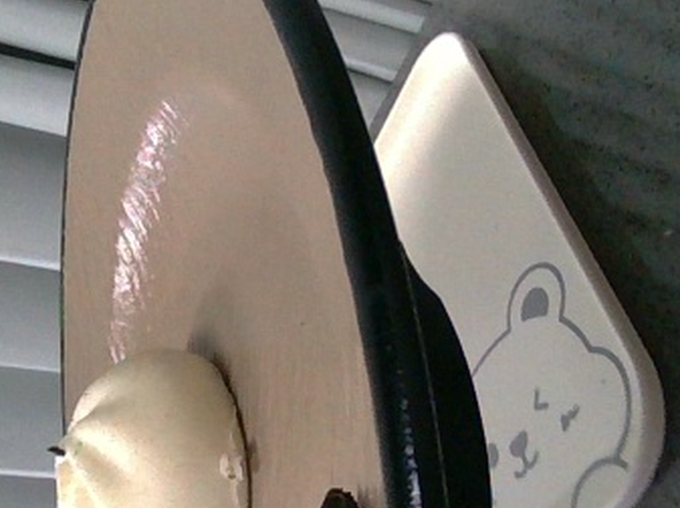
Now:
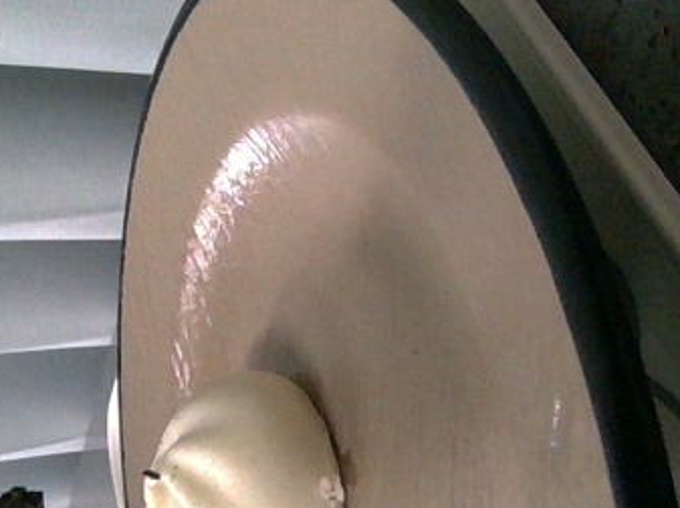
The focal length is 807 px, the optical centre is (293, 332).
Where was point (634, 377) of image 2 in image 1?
moved
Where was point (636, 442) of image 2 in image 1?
moved
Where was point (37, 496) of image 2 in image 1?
on the gripper
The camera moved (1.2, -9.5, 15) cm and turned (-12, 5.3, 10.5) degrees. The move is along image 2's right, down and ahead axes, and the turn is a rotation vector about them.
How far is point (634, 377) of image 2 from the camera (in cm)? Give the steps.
Same point in image 1: it moved, so can't triangulate
Depth by eye ≈ 7.7 cm
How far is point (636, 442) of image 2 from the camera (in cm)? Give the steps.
Same point in image 1: it moved, so can't triangulate
Depth by eye ≈ 7.5 cm
